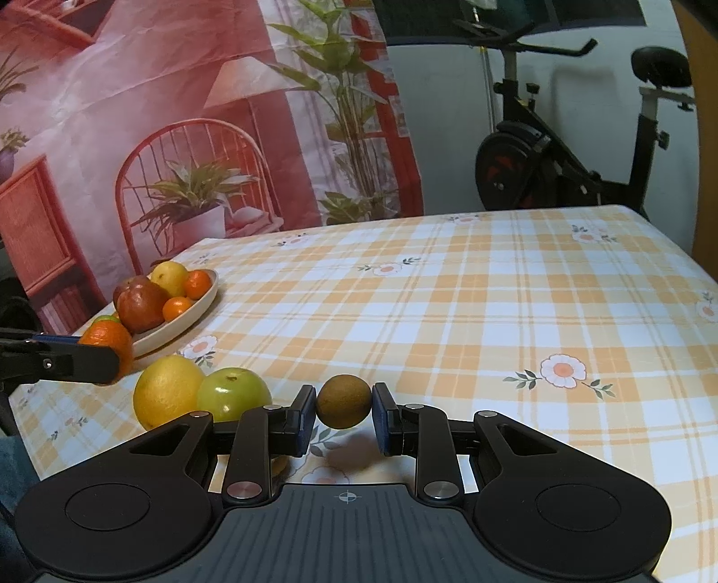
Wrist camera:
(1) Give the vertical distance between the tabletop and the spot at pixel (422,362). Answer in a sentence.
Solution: Measured up from the tabletop, the spot at pixel (422,362) is at 0 mm.
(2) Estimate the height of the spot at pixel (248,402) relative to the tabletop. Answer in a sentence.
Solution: The spot at pixel (248,402) is 33 mm above the tabletop.
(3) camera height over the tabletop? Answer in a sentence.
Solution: The lens's height over the tabletop is 150 mm.
